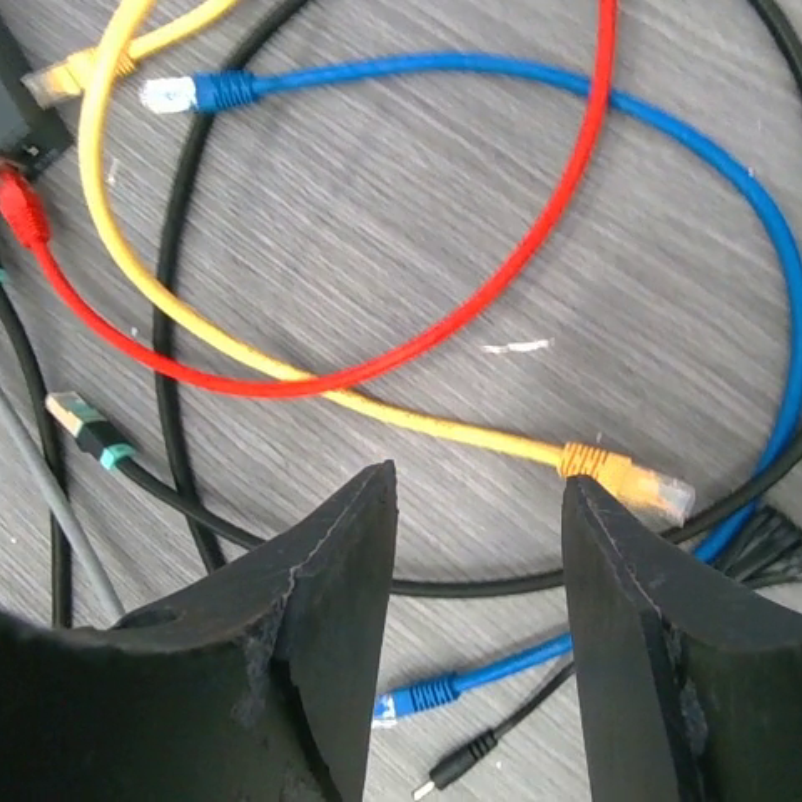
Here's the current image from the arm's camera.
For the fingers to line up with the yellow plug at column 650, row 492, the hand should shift 5 cm right.
